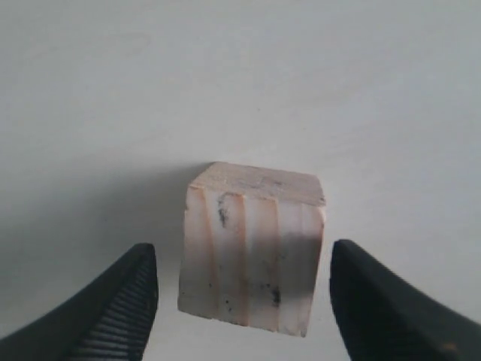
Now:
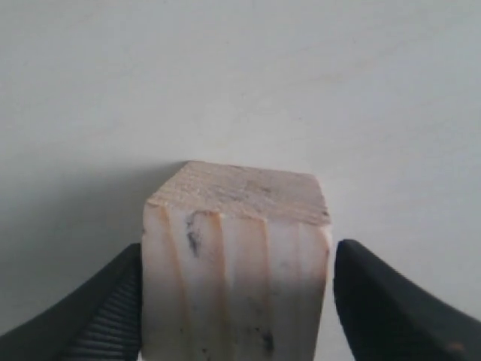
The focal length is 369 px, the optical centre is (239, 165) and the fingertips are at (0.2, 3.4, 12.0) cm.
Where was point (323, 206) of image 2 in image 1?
[321, 195]
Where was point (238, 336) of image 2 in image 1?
[253, 290]
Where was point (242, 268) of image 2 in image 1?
[258, 237]
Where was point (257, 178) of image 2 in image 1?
[270, 175]
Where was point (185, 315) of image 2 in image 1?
[213, 272]
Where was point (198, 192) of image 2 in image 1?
[225, 182]
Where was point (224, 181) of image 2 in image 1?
[244, 176]
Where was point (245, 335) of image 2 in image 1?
[258, 289]
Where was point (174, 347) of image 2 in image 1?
[204, 299]
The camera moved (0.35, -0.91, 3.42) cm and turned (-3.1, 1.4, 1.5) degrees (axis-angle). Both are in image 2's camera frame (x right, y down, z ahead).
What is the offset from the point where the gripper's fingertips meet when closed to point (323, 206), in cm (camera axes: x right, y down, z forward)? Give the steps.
In image 1: (321, 195)
Lens distortion: small
Corrected for the turn = (321, 195) rotated by (3.1, -1.4, -1.5) degrees = (312, 173)
Disparity in y = 173 − 206 = -33 px
Pixels from centre = 173 − 165 = 8 px
Depth = (focal length × move down − pixels from centre × move ahead) / disparity = (369 × (-0.91) − 8 × 3.42) / (-33) = (-335.79 − 27.36) / (-33) = -363.15 / (-33) = 11.0 cm
Right of the camera = (x − centre x) × depth / focal length = (323 − 239) × 11.0 / 369 = 2.5 cm
Down from the camera = (y − centre y) × depth / focal length = (206 − 165) × 11.0 / 369 = 1.2 cm
From the fingertips = (right, down, depth) − fingertips = (2.5, 1.2, 11.0) − (0.2, 3.4, 12.0) = (2.3, -2.2, -1.0) cm
Would closing now pinch that exact spot? no
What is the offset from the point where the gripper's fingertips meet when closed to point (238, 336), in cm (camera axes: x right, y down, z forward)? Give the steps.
In image 1: (253, 290)
Lens distortion: small
Corrected for the turn = (253, 290) rotated by (3.1, -1.4, -1.5) degrees = (247, 268)
Disparity in y = 268 − 336 = -68 px
Pixels from centre = 268 − 165 = 103 px
Depth = (focal length × move down − pixels from centre × move ahead) / disparity = (369 × (-0.91) − 103 × 3.42) / (-68) = (-335.79 − 352.26) / (-68) = -688.05 / (-68) = 10.1 cm
Right of the camera = (x − centre x) × depth / focal length = (238 − 239) × 10.1 / 369 = 0.0 cm
Down from the camera = (y − centre y) × depth / focal length = (336 − 165) × 10.1 / 369 = 4.7 cm
From the fingertips = (right, down, depth) − fingertips = (0.0, 4.7, 10.1) − (0.2, 3.4, 12.0) = (-0.2, 1.3, -1.9) cm
Would closing now pinch that exact spot? yes
